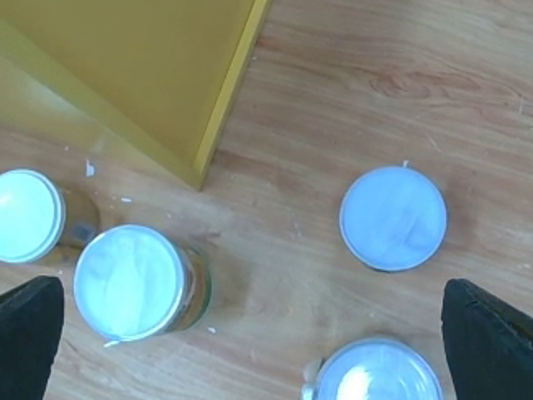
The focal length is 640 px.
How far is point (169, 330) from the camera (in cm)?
43.6
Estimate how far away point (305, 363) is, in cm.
47.6
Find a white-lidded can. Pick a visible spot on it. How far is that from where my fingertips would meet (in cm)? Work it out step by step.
Where the fingertips would meet: at (249, 296), depth ~ 14.9 cm
White-lidded can: at (28, 220), depth ~ 44.5 cm
Forward = object depth - fingertip depth = 44.5 - 14.9 = 29.6 cm
Right of the fingertips ~ -16.7 cm
Down from the fingertips ~ -1.4 cm
Straight-line distance = sqrt(forward**2 + right**2 + down**2) = sqrt(29.6**2 + (-16.7)**2 + (-1.4)**2) = 34.0 cm
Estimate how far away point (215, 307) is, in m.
0.492
